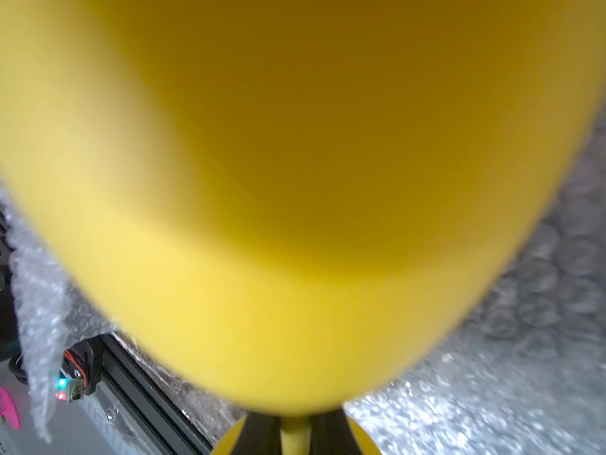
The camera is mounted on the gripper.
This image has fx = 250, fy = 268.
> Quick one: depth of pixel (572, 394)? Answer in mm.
It's about 93 millimetres away.
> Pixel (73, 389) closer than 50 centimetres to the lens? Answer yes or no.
Yes.
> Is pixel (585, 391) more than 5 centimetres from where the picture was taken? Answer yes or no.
Yes.
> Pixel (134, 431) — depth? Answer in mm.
Its depth is about 234 millimetres.
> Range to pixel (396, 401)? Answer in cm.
Close to 12.1 centimetres.
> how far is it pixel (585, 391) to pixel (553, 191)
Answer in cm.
Somewhere around 6.6 centimetres.
